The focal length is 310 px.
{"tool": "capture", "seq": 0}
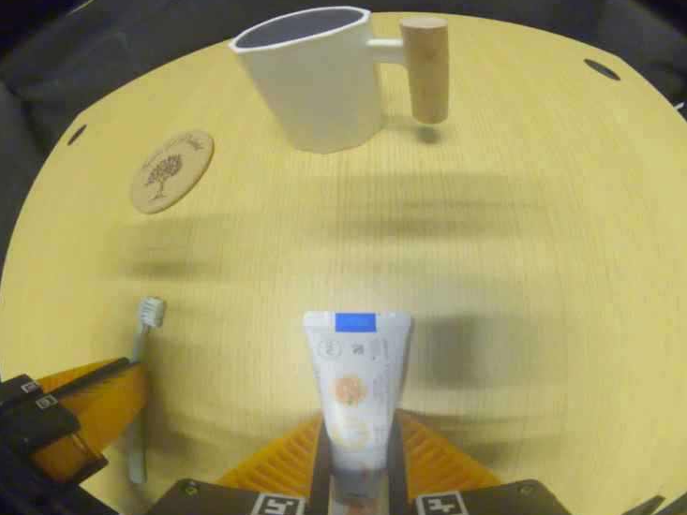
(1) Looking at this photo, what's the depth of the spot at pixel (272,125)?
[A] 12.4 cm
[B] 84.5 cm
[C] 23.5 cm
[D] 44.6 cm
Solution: [C] 23.5 cm
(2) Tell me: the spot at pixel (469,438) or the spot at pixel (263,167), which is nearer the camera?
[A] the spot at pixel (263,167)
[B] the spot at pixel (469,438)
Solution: [B] the spot at pixel (469,438)
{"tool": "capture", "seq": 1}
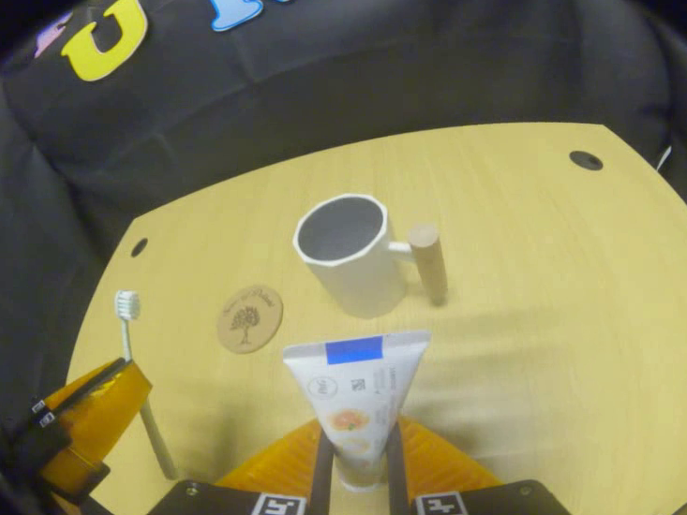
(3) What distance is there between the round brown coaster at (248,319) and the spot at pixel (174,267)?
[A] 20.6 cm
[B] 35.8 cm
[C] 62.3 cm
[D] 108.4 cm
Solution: [A] 20.6 cm
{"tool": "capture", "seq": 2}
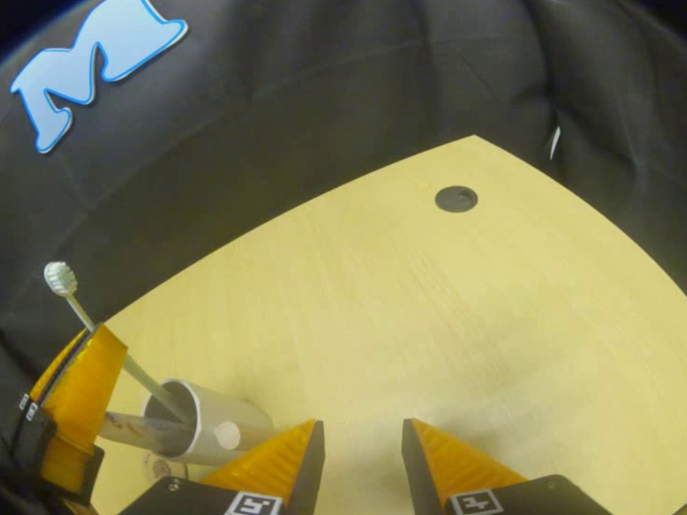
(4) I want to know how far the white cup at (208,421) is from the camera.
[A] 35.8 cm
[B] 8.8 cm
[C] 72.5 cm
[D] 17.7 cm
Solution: [D] 17.7 cm
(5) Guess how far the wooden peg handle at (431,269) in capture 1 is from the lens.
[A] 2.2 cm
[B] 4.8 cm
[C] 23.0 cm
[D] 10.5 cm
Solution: [C] 23.0 cm
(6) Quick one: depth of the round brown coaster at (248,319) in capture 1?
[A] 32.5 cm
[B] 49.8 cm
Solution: [A] 32.5 cm
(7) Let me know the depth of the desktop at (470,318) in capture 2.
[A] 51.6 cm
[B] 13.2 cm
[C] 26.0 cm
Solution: [C] 26.0 cm
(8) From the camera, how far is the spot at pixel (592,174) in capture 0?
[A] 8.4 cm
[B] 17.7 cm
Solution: [B] 17.7 cm
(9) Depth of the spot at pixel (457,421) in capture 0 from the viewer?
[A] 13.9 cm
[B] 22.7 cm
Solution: [A] 13.9 cm
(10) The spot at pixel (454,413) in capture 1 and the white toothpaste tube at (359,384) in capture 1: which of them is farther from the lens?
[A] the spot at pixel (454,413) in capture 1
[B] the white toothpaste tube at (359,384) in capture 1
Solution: [A] the spot at pixel (454,413) in capture 1
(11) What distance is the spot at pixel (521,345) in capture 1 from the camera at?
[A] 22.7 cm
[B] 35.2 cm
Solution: [A] 22.7 cm
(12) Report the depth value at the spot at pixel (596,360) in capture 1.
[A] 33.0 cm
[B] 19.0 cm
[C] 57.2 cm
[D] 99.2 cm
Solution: [B] 19.0 cm
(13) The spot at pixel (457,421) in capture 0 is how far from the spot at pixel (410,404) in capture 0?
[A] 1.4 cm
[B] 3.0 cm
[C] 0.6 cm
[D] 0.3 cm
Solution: [B] 3.0 cm
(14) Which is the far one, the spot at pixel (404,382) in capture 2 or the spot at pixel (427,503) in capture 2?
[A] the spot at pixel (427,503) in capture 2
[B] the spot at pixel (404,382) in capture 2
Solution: [B] the spot at pixel (404,382) in capture 2
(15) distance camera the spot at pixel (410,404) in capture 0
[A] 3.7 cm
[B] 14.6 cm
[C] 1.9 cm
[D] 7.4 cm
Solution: [B] 14.6 cm
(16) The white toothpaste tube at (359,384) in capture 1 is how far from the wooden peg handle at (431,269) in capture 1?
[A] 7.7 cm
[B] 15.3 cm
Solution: [B] 15.3 cm
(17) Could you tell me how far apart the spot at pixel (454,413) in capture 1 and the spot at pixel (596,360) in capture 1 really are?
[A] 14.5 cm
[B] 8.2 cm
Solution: [A] 14.5 cm
